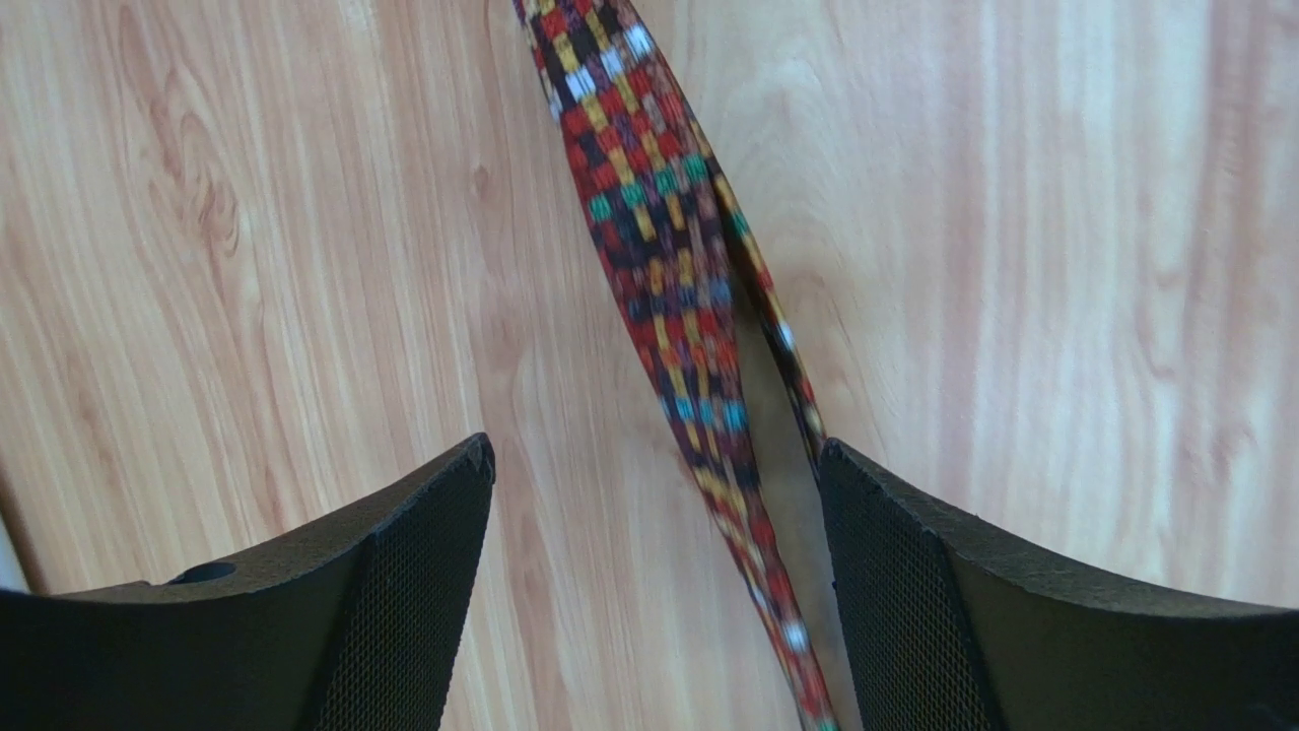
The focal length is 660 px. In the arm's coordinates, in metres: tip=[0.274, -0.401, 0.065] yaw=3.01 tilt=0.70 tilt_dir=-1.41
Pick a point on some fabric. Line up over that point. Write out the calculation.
Fabric: pixel (665, 219)
Going straight down, the gripper lands at: (690, 409)
Offset right in the picture: about -0.007 m
Offset up in the picture: about 0.053 m
Picture right, in the arm's axes = (cos(yaw), sin(yaw)) = (cos(3.01), sin(3.01)) = (-0.991, 0.131)
Picture up, in the arm's axes = (-sin(yaw), cos(yaw)) = (-0.131, -0.991)
Move = offset right * picture right + offset up * picture up = -0.007 * (-0.991, 0.131) + 0.053 * (-0.131, -0.991) = (0.000, -0.053) m
New position = tip + move = (0.274, -0.401) + (0.000, -0.053) = (0.274, -0.454) m
Distance to move = sqrt(0.000^2 + (-0.053)^2) = 0.053 m
Lined up before moving (within 0.02 m)? 0.053 >= 0.02, so no
